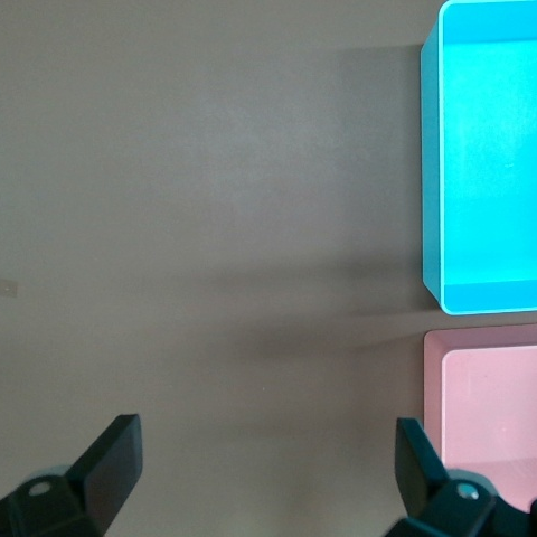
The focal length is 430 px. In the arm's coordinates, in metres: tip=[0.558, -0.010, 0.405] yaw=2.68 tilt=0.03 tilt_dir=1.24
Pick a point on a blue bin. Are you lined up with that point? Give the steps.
Blue bin: pixel (427, 167)
Where the gripper would land: (288, 271)
Offset right in the picture ≈ 0.166 m
Offset up in the picture ≈ 0.127 m
Picture right, in the arm's axes = (cos(yaw), sin(yaw)) = (cos(2.68), sin(2.68)) = (-0.895, 0.445)
Picture up, in the arm's axes = (-sin(yaw), cos(yaw)) = (-0.445, -0.895)
Move = offset right * picture right + offset up * picture up = 0.166 * (-0.895, 0.445) + 0.127 * (-0.445, -0.895) = (-0.205, -0.040) m
Goal = tip + move = (0.558, -0.010) + (-0.205, -0.040) = (0.353, -0.050) m
Distance to move = sqrt((-0.205)^2 + (-0.040)^2) = 0.209 m
Lined up (within 0.02 m)? 0.209 >= 0.02, so no
